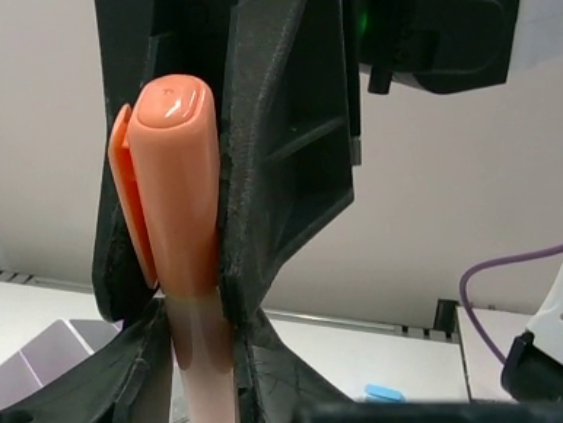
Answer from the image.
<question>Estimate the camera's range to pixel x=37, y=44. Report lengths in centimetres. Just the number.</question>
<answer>77.8</answer>
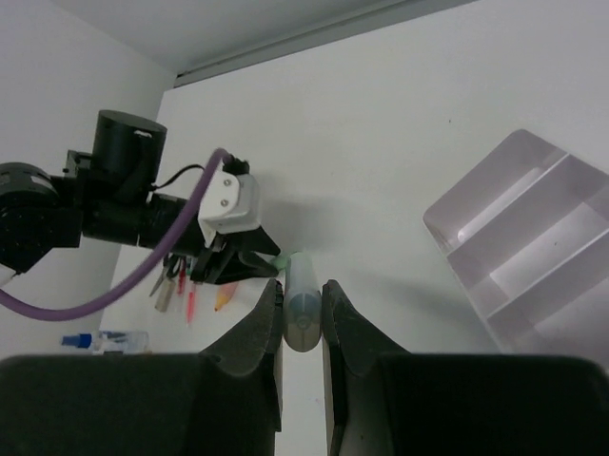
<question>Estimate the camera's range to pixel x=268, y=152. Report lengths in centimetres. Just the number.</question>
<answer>53.2</answer>
